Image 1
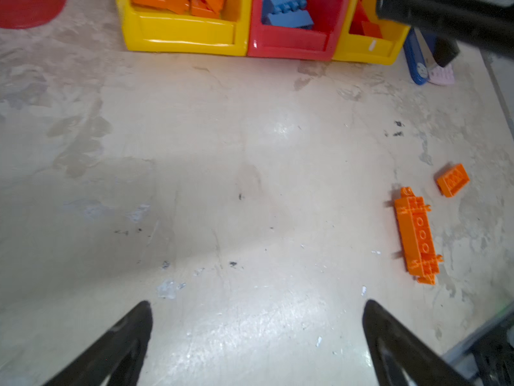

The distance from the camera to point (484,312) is 33.7 centimetres.
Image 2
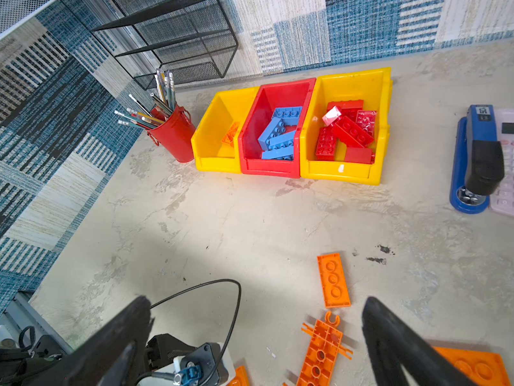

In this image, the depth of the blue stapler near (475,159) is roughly 25.7 centimetres.
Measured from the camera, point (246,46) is 60.0 centimetres away.
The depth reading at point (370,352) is 9.0 centimetres.
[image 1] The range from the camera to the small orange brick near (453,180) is 35.2 centimetres.
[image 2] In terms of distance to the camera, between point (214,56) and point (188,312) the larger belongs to point (214,56).
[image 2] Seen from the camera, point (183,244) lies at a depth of 44.0 centimetres.
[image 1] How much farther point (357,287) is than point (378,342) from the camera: 17.8 centimetres.
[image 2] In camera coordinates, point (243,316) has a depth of 33.0 centimetres.
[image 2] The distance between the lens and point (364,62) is 51.4 centimetres.
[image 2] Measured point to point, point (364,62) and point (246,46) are 31.0 centimetres apart.
